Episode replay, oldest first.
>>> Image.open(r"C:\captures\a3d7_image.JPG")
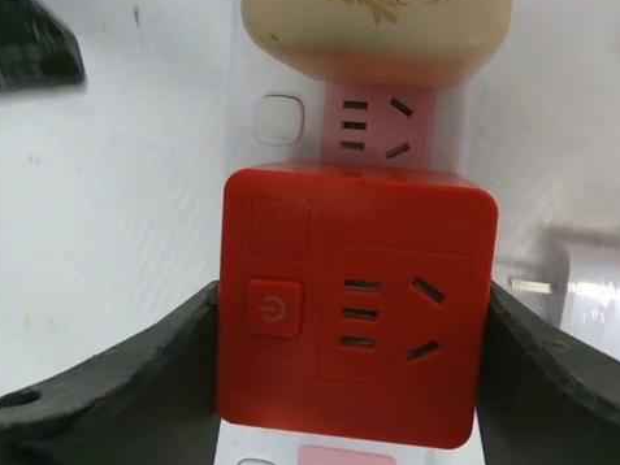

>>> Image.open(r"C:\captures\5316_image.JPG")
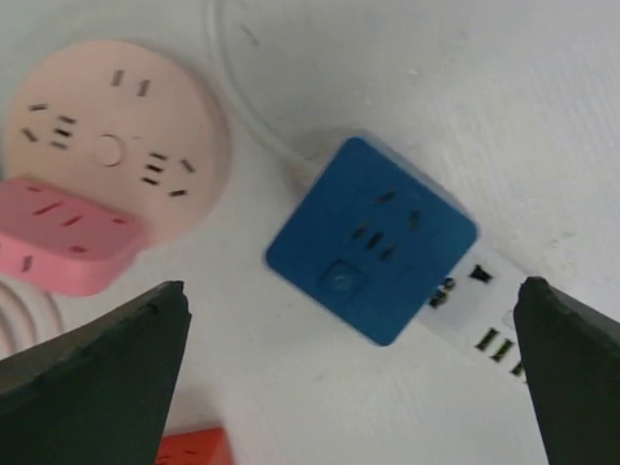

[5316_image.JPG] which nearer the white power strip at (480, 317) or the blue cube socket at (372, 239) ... the blue cube socket
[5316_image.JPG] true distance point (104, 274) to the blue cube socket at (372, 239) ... 4 in
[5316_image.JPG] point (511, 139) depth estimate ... 11 in
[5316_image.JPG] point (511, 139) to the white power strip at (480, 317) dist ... 4 in
